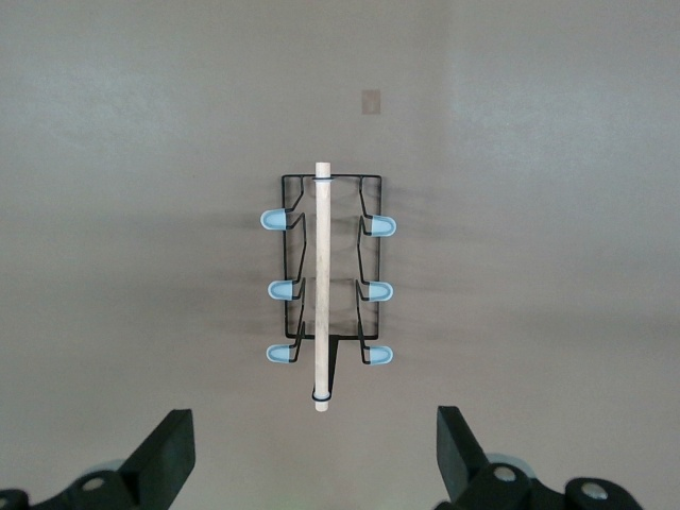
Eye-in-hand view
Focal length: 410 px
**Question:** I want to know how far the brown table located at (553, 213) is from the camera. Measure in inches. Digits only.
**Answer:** 21.4

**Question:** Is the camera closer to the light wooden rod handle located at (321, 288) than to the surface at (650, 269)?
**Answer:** Yes.

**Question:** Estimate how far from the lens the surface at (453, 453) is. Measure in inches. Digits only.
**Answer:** 4.9

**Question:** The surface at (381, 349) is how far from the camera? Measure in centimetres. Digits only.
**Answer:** 43.7

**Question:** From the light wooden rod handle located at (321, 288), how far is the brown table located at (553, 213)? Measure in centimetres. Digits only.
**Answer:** 34.5

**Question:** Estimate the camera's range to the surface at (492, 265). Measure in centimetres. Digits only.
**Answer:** 56.3

